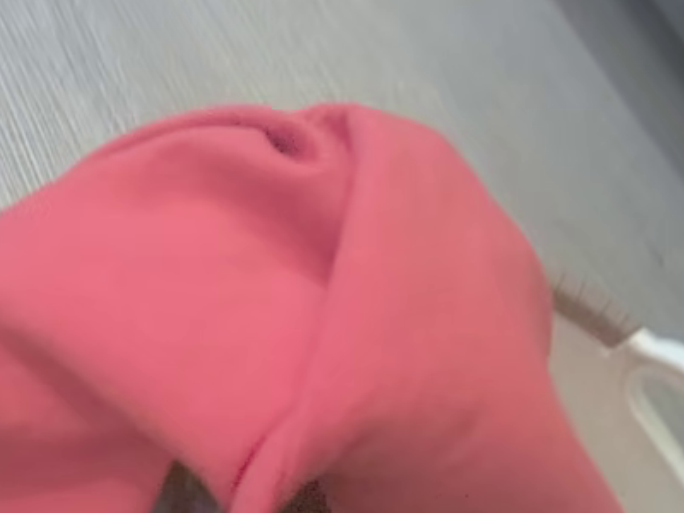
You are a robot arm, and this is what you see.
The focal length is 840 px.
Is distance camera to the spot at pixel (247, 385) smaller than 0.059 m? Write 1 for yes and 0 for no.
0
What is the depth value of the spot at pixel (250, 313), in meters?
about 0.098 m
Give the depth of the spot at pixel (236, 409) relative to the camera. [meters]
about 0.089 m
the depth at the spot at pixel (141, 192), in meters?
about 0.106 m
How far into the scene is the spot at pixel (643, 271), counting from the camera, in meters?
about 0.461 m
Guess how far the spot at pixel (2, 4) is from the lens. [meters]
about 0.482 m
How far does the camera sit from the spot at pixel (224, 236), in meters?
about 0.104 m
